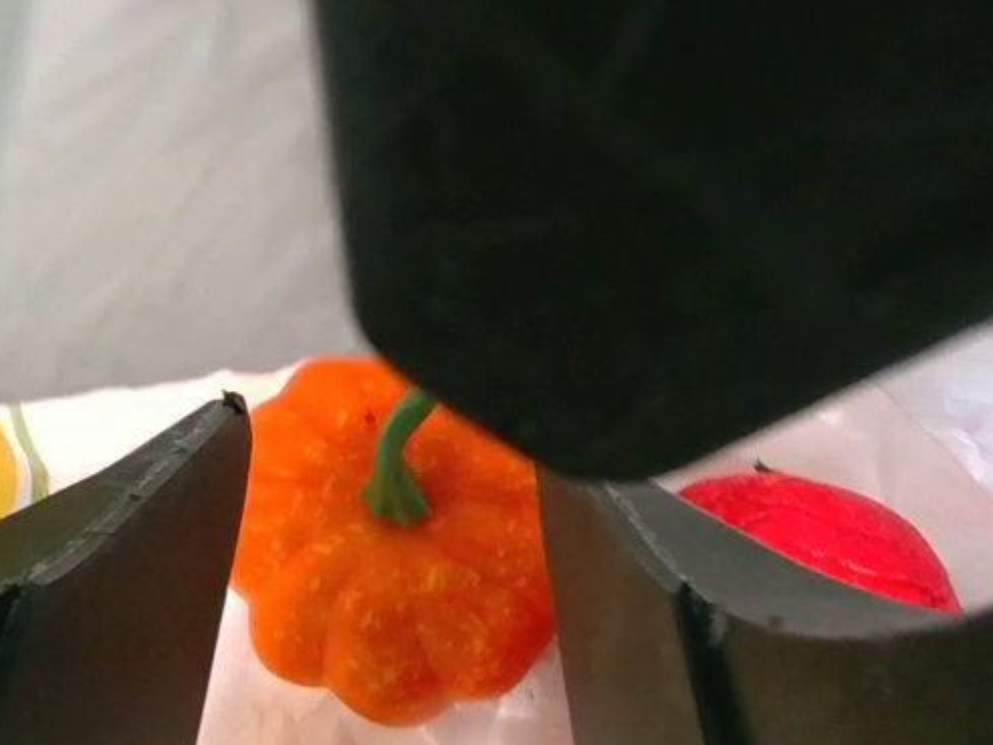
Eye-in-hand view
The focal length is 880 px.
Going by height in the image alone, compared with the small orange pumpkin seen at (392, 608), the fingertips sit higher.
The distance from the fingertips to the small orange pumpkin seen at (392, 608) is 0.037 meters.
